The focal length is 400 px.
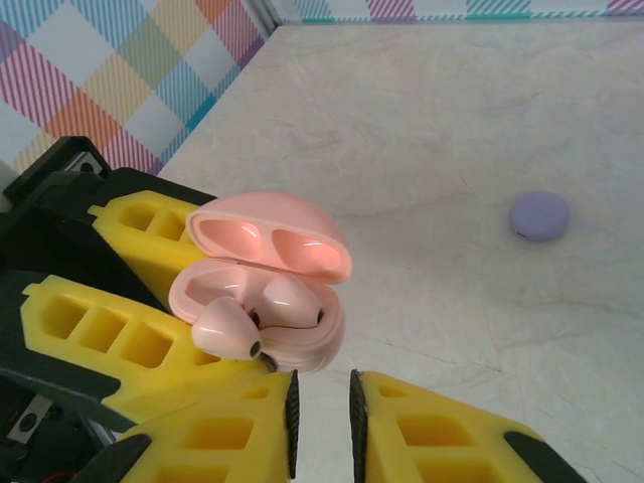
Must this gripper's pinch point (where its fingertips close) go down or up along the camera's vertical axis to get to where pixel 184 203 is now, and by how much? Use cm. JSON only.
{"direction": "up", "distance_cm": 4.8}

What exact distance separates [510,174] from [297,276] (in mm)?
376

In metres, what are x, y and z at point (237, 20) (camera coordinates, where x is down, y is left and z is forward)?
(-0.451, 0.161, 0.797)

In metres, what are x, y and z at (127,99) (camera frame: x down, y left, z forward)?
(-0.251, 0.332, 0.686)

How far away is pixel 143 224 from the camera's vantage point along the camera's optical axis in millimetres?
126

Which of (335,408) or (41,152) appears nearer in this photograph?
(335,408)

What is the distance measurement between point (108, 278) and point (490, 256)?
33.7cm

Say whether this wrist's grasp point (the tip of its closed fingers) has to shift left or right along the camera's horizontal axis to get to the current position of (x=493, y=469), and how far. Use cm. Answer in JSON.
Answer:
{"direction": "right", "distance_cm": 2.3}

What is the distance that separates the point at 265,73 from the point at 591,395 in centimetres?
67.7

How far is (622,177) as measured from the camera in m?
0.362

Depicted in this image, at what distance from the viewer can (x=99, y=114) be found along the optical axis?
2.167 feet

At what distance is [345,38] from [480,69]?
0.864ft

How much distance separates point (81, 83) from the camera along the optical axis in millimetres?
626

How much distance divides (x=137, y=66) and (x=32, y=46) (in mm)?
152

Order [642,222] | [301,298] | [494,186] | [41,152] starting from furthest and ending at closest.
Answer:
[41,152], [494,186], [642,222], [301,298]

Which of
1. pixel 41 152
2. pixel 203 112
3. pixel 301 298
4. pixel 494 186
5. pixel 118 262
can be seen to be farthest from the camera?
pixel 203 112

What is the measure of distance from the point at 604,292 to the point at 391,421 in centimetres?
34.0

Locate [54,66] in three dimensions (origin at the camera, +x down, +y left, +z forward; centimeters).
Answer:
(-26.7, 39.8, 59.4)

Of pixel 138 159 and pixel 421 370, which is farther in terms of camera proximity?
pixel 138 159

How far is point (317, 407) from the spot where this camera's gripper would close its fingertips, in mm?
308

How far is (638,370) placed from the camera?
28.8cm

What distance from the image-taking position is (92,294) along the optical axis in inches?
4.10

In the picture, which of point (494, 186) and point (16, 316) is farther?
point (494, 186)

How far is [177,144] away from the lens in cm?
78.4

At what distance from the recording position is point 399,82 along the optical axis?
21.94 inches

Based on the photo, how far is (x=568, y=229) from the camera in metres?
0.359

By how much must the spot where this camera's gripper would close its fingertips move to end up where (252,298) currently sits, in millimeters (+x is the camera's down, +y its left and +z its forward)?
(-20, 19, 12)
